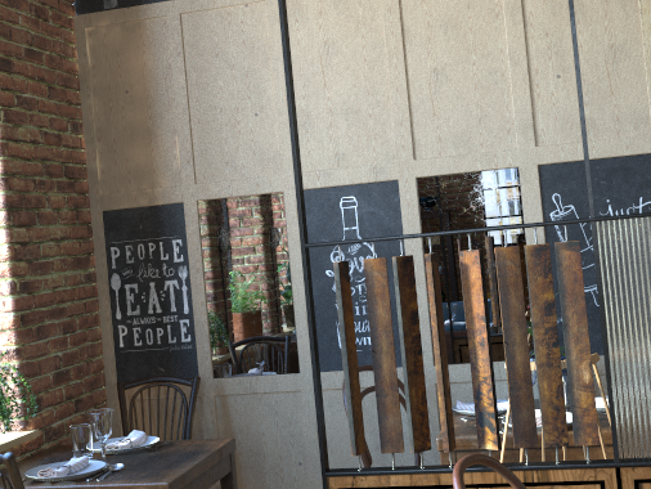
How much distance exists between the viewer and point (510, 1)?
4.58 meters

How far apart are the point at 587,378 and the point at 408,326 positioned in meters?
0.45

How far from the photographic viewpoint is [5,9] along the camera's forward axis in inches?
169

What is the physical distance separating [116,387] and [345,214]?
127cm

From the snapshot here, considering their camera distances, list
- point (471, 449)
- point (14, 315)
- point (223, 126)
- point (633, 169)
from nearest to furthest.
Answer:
point (471, 449) < point (14, 315) < point (633, 169) < point (223, 126)

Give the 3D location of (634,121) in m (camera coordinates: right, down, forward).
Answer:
(1.19, -0.48, 4.50)

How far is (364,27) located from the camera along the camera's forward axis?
15.4 feet

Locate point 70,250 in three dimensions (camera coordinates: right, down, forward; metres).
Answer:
(-1.07, 0.02, 4.70)

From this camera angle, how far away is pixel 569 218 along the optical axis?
4.56 metres

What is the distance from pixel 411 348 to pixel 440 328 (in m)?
0.09

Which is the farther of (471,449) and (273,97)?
(273,97)

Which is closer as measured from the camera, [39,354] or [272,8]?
[39,354]

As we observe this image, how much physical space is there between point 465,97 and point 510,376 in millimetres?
1979

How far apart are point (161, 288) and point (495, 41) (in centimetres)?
174

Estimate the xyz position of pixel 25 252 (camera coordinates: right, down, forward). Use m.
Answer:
(-1.16, 0.03, 4.29)

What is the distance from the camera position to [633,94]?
14.8ft

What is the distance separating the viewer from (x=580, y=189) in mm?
4547

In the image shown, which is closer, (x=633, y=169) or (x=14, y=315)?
(x=14, y=315)

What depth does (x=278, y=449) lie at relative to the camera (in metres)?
4.82

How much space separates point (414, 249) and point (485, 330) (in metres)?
1.81

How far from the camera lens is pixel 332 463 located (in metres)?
4.77

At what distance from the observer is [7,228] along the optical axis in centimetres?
419

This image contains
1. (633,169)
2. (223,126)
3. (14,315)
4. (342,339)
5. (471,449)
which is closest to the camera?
(342,339)
